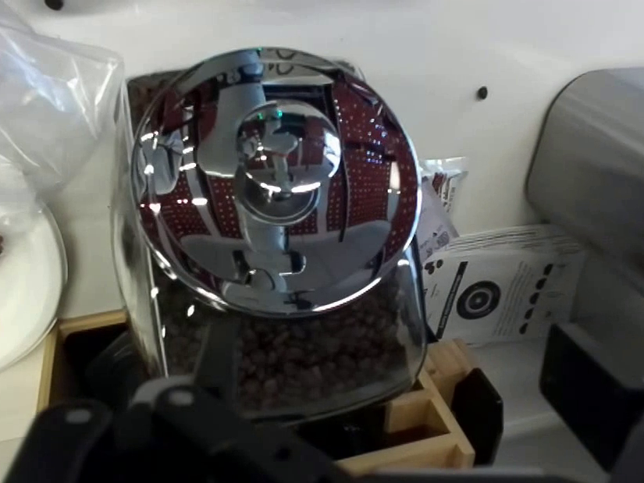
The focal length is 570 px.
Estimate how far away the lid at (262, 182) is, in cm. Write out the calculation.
True span ≈ 12.2 cm
Edges: (135, 191), (416, 172)
Span in pixels = √((416 - 135)² + (191 - 172)²) = 282 px
Distance from the camera = focal length · true span / span in pixels = 570 · 12.2 / 282 = 24.7 cm
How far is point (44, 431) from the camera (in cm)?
10.3
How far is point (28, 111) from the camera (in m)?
0.330
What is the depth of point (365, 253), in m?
0.241
